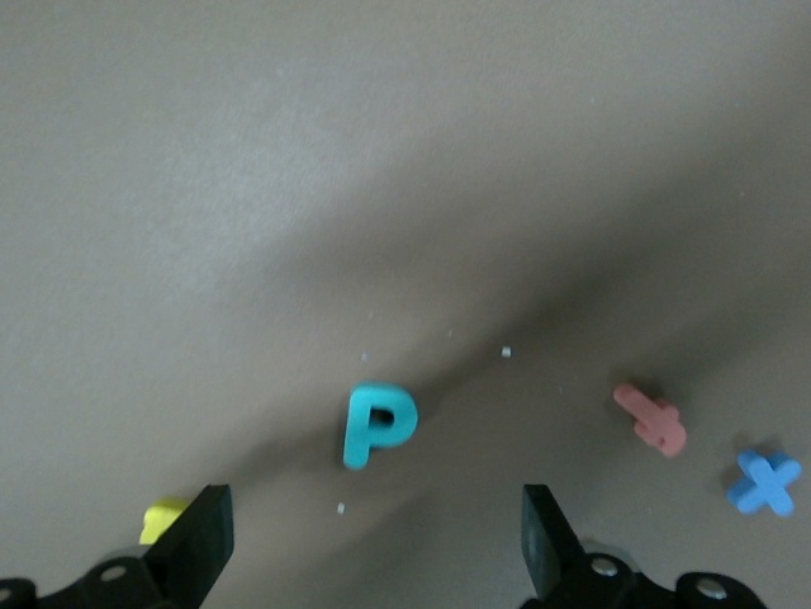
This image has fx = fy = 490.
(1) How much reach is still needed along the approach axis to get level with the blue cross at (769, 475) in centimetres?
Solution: 3.8 centimetres
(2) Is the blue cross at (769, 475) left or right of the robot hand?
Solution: Right
